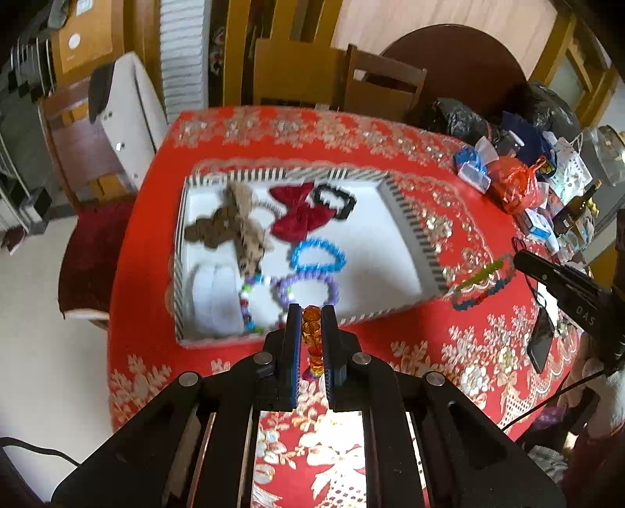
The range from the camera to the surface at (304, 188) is 0.339m.
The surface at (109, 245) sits 0.569m from the camera.
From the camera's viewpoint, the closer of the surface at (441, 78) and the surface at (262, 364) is the surface at (262, 364).
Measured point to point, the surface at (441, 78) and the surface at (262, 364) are 1.408m apart.
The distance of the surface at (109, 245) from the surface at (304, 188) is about 0.674m.
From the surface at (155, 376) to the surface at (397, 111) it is 1.201m.
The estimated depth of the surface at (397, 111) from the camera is 0.907m.
